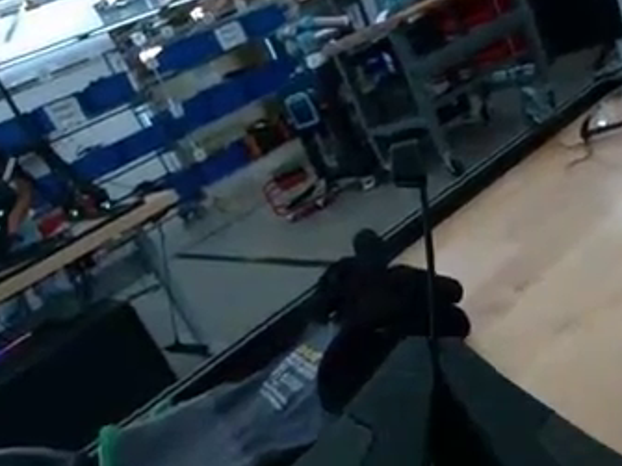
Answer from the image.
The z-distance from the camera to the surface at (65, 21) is 428.1 cm.
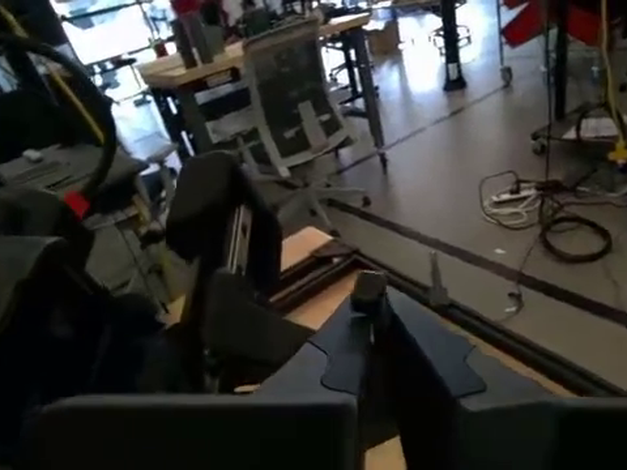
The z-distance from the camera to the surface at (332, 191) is 273.4 cm.
